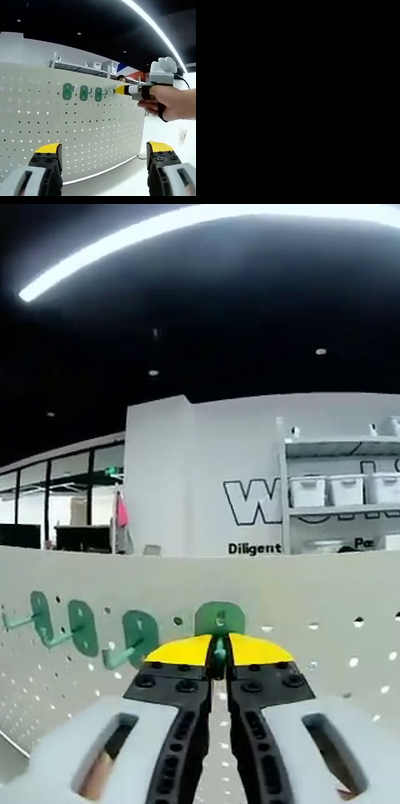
Operator: Which has the larger depth value, the spot at (88, 17) or the white perforated mounting plate at pixel (42, 122)?
Robot: spot at (88, 17)
Operator: Which has the larger depth value, the spot at (123, 43) or the spot at (158, 138)?
Robot: spot at (123, 43)
Operator: Which has the larger depth value, the spot at (77, 151) or the spot at (157, 45)?
Robot: spot at (157, 45)
Operator: Which has the larger depth value, the spot at (166, 79) or the spot at (75, 55)?
Robot: spot at (75, 55)
Operator: Q: distance between the white perforated mounting plate at pixel (42, 122) and the spot at (123, 43) (feet)? Number only.
Robot: 10.4
Operator: How long would a straight line from the spot at (77, 151) to the spot at (158, 138) be (feet)? Number only.
Robot: 2.3
